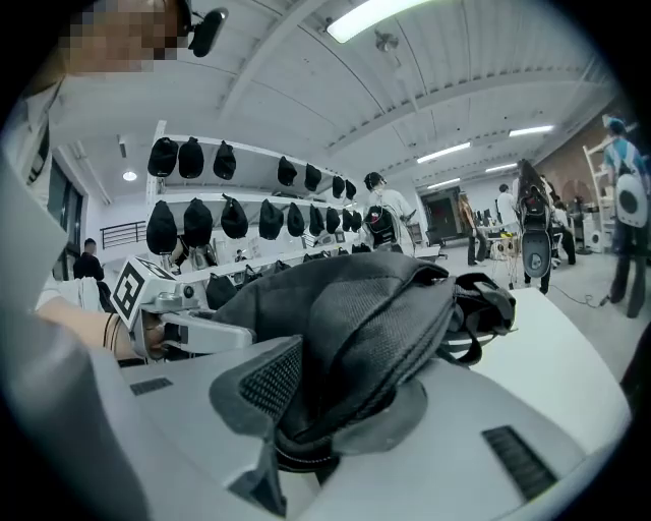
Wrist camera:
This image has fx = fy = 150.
So how far away from us is the spot at column 258, row 186 in this picture? (Unit: mm) A rough figure will do. Answer in a sentence.
The spot at column 258, row 186 sits about 1465 mm away.

So how far away from us is the spot at column 200, row 148 in this picture? (Unit: mm) A rough figure will do. Answer in a sentence.
The spot at column 200, row 148 sits about 602 mm away.

So how far away from us is the spot at column 291, row 168 in this picture? (Unit: mm) A rough figure will do. Answer in a sentence.
The spot at column 291, row 168 sits about 1079 mm away.

So how far away from us is the spot at column 250, row 149 in this picture? (Unit: mm) A rough figure will do. Answer in a sentence.
The spot at column 250, row 149 sits about 912 mm away.

So how far away from us is the spot at column 276, row 176 in this picture? (Unit: mm) A rough figure will do. Answer in a sentence.
The spot at column 276, row 176 sits about 1364 mm away.

So how far away from us is the spot at column 245, row 162 in this picture? (Unit: mm) A rough figure will do. Answer in a sentence.
The spot at column 245, row 162 sits about 1017 mm away.

How much distance lies between the spot at column 250, row 149 and the spot at column 276, row 176, point to point? (Unit: mm) A rough figure will do. Tell me briefly.
roughly 457 mm

